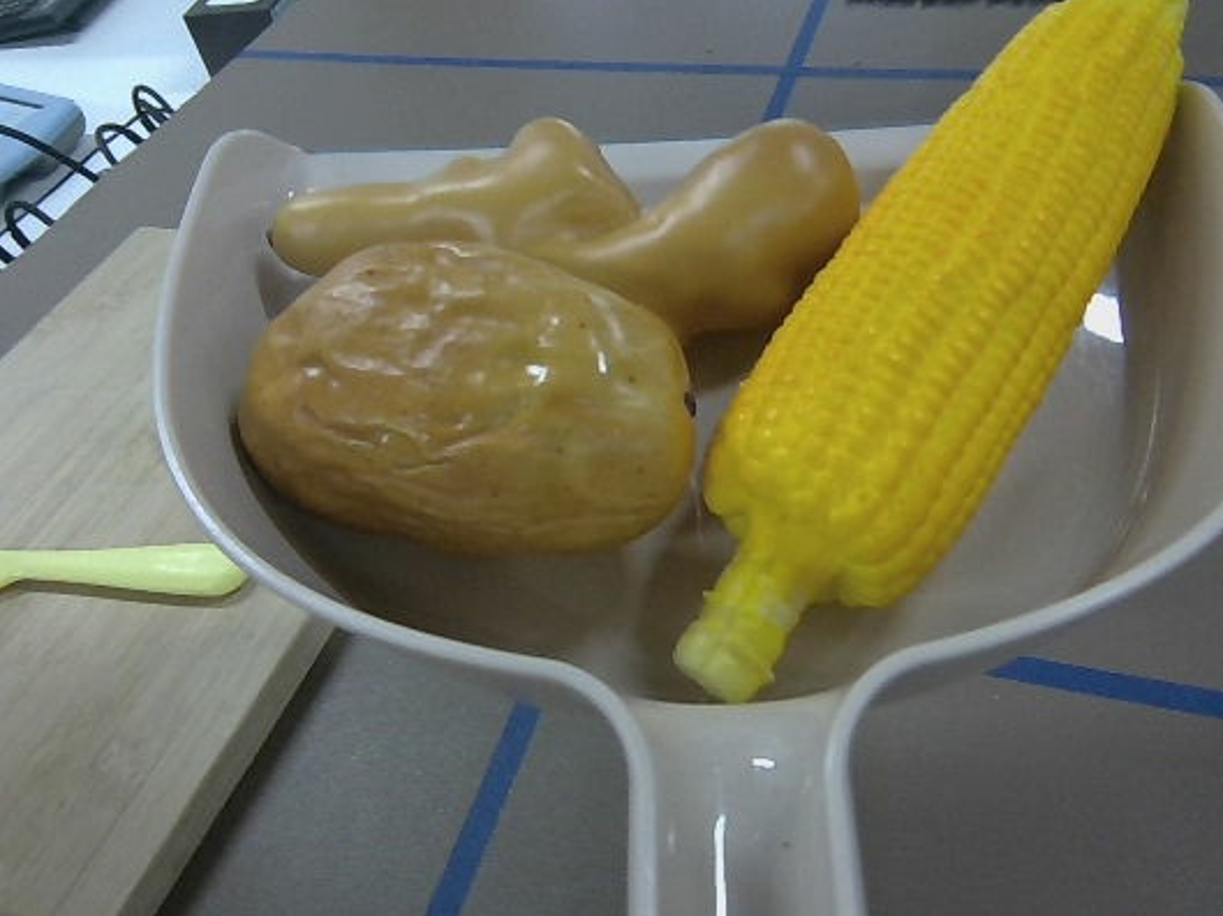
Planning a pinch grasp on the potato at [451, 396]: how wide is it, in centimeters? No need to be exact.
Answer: I'd put it at 5cm.
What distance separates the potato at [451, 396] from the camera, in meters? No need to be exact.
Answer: 0.17m or so.
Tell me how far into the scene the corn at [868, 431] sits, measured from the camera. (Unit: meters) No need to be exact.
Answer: I'd say 0.17m.
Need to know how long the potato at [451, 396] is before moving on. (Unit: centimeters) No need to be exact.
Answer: Approximately 8cm.
